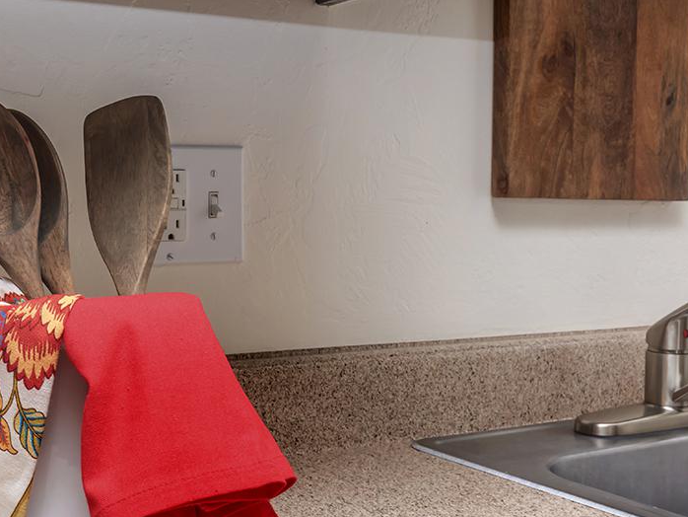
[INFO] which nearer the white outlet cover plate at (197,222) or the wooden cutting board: white outlet cover plate
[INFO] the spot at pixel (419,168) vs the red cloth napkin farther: spot at pixel (419,168)
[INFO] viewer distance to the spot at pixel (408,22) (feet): 5
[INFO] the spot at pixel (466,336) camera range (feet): 5
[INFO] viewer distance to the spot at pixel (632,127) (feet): 5
